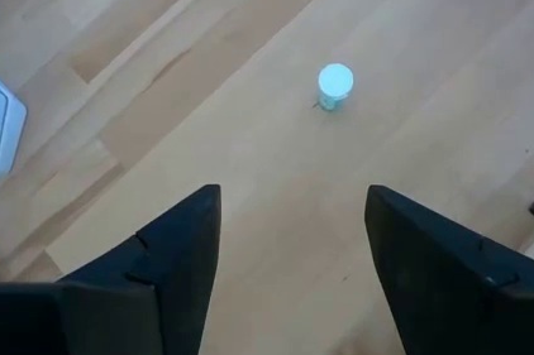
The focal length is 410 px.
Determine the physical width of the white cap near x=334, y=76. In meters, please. About 0.026 meters
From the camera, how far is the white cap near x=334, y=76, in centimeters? About 31.5 centimeters
